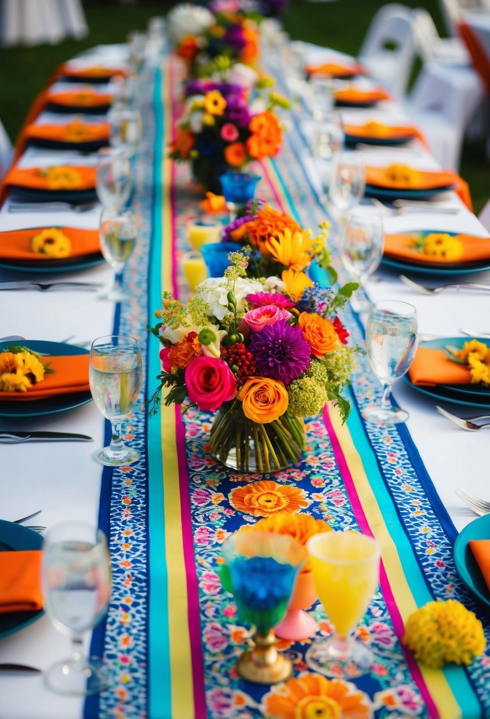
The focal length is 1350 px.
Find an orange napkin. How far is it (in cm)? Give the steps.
Location: (53, 177)
Endpoints: (5, 177), (95, 177)
Span in pixels = 95 − 5 = 90 px
Actual span ≈ 21.5 cm
Depth = focal length × actual span / span in pixels = 1350 × 21.5 / 90 = 322.5 cm
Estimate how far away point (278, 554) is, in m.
1.576
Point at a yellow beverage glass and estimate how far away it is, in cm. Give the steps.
Location: (343, 598)
Endpoints: (337, 675), (347, 531)
Span in pixels = √((347 − 337)² + (675 − 531)²) = 144 px
Actual span ≈ 17.1 cm
Depth = focal length × actual span / span in pixels = 1350 × 17.1 / 144 = 160.3 cm
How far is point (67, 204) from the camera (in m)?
3.148
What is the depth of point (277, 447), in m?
1.971
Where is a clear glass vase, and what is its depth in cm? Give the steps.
Location: (256, 441)
Endpoints: (210, 437), (304, 446)
Span in pixels = √((304 − 210)² + (446 − 437)²) = 94 px
Actual span ≈ 13.9 cm
Depth = focal length × actual span / span in pixels = 1350 × 13.9 / 94 = 199.6 cm
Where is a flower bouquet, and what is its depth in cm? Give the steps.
Location: (253, 362)
Endpoints: (215, 277), (299, 456)
Span in pixels = √((299 − 215)² + (456 − 277)²) = 198 px
Actual span ≈ 27.7 cm
Depth = focal length × actual span / span in pixels = 1350 × 27.7 / 198 = 188.9 cm
